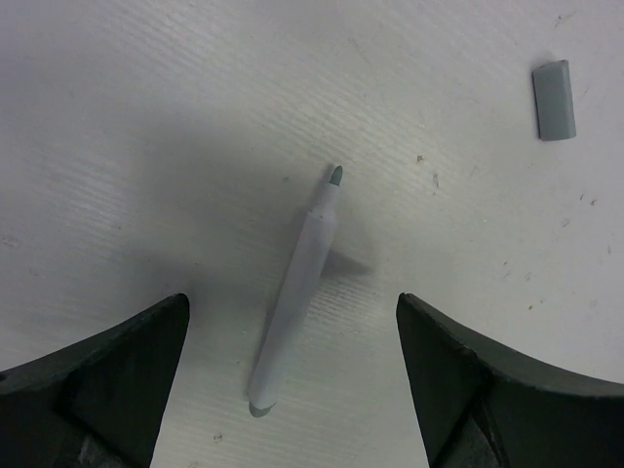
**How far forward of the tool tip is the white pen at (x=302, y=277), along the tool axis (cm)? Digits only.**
1.2

